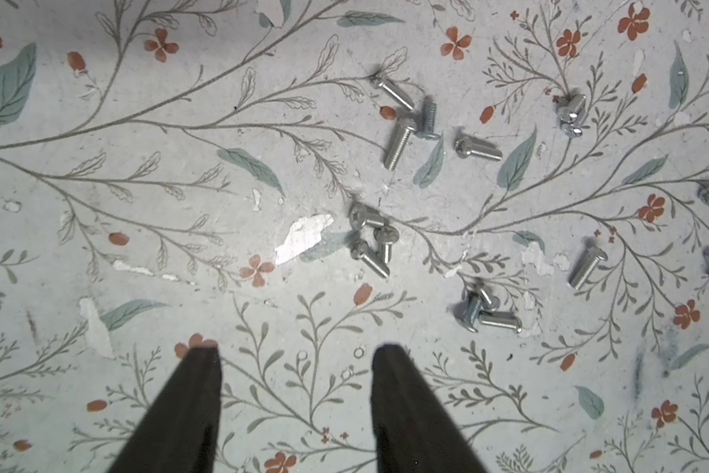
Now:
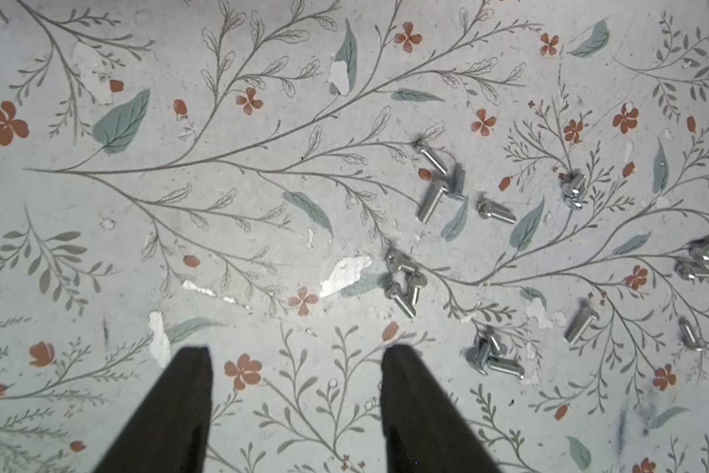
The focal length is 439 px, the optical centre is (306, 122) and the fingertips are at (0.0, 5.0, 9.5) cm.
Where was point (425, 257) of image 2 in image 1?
[396, 208]
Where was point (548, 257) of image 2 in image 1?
[544, 195]
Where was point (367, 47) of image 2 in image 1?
out of view
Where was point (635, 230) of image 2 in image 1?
[649, 154]
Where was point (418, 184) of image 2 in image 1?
[381, 125]
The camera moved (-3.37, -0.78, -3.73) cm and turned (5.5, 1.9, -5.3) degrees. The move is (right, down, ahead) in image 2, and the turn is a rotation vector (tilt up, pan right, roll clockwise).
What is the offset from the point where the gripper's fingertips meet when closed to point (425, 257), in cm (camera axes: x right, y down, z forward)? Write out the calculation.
Same point in image 1: (396, 208)
Lens distortion: small
Corrected for the turn = (396, 208) rotated by (-5.5, -1.9, 5.3) degrees = (373, 260)
Shift in x = 373 - 425 = -52 px
Pixels from centre = 373 - 306 = 67 px
Depth = (focal length × move right - pixels from centre × move ahead) / shift = (439 × (-3.37) - 67 × (-3.73)) / (-52) = (-1479.43 - (-249.91)) / (-52) = -1229.52 / (-52) = 23.6 cm
Right of the camera ≈ 6.4 cm
Down from the camera ≈ 6.8 cm
Offset = (right, down, depth) - fingertips = (6.4, 6.8, 23.6) - (0.0, 5.0, 9.5) = (6.4, 1.8, 14.1) cm
Between the fingers? no
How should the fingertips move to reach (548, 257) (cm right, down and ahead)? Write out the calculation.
Same point in image 1: (544, 195)
Lens distortion: small
Corrected for the turn = (544, 195) rotated by (-5.5, -1.9, 5.3) degrees = (521, 259)
Shift in x = 521 - 548 = -27 px
Pixels from centre = 521 - 306 = 215 px
Depth = (focal length × move right - pixels from centre × move ahead) / shift = (439 × (-3.37) - 215 × (-3.73)) / (-27) = (-1479.43 - (-801.95)) / (-27) = -677.48 / (-27) = 25.1 cm
Right of the camera ≈ 13.9 cm
Down from the camera ≈ 7.3 cm
Offset = (right, down, depth) - fingertips = (13.9, 7.3, 25.1) - (0.0, 5.0, 9.5) = (13.9, 2.3, 15.6) cm
Between the fingers? no
